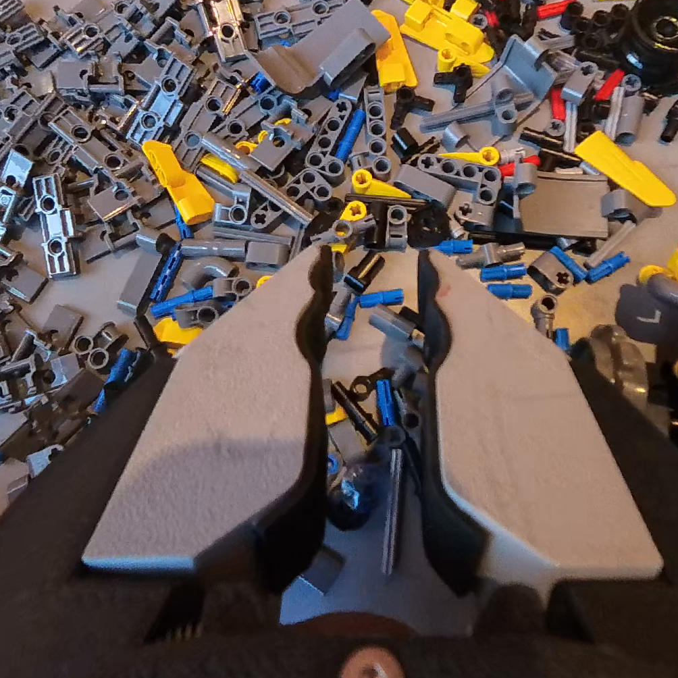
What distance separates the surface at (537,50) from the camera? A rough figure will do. I'd estimate 18 cm.
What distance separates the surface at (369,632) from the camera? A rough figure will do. I'd estimate 18 cm.
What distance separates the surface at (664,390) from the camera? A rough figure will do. I'd estimate 17 cm.
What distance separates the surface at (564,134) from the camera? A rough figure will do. I'd estimate 20 cm.
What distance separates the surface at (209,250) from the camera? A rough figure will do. I'd estimate 20 cm.
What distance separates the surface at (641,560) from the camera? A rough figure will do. I'd estimate 6 cm.
